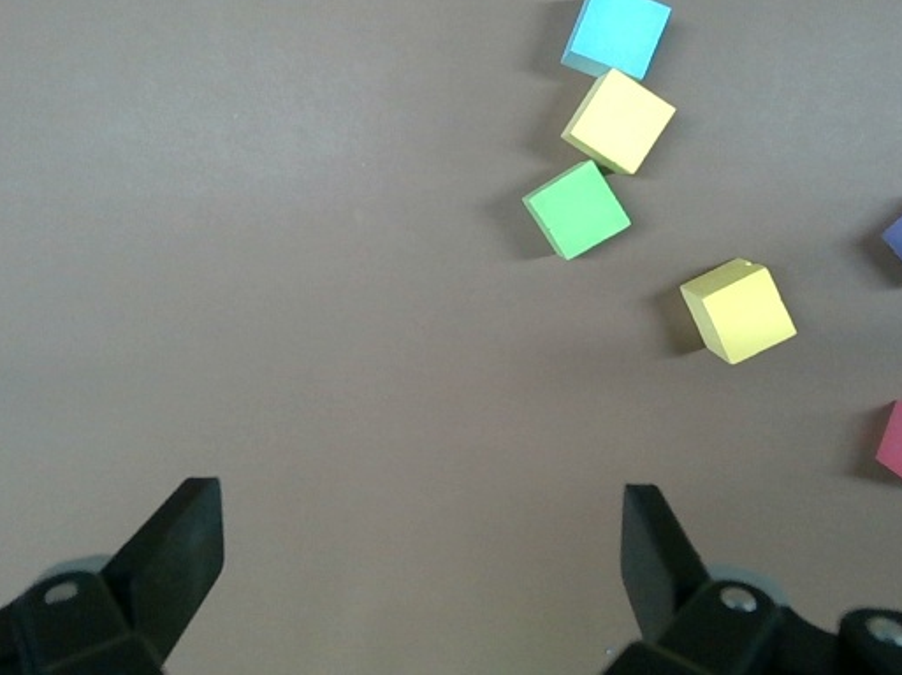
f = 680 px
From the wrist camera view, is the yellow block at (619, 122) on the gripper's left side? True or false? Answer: false
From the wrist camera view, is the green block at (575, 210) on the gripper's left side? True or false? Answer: false
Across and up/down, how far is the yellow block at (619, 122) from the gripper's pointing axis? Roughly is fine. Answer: Go 0.13 meters right and 0.14 meters up.
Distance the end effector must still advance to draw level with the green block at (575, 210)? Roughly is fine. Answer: Roughly 0.39 meters ahead of the tips.
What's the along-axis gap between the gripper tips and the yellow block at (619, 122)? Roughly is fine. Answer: It's 0.38 meters.
